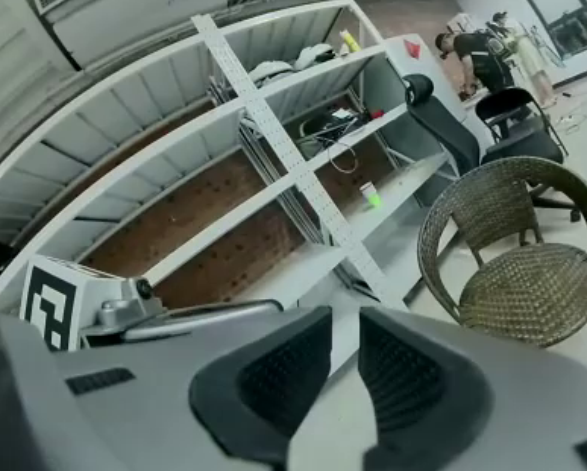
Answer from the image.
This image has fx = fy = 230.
<question>Estimate depth: the spot at x=505, y=37.
(1) 61.7 centimeters
(2) 96.8 centimeters
(3) 39.3 centimeters
(4) 25.0 centimeters</question>
<answer>2</answer>
<question>What distance separates the spot at x=308, y=99 from the spot at x=505, y=37?
(1) 301.6 centimeters
(2) 473.5 centimeters
(3) 122.4 centimeters
(4) 192.1 centimeters</question>
<answer>4</answer>
<question>camera distance: the spot at x=278, y=295 less than the spot at x=311, y=211?
(1) Yes
(2) No</question>
<answer>1</answer>
<question>In terms of distance to the camera, which is greater: the spot at x=161, y=20 or the spot at x=495, y=306?
(1) the spot at x=161, y=20
(2) the spot at x=495, y=306</question>
<answer>1</answer>
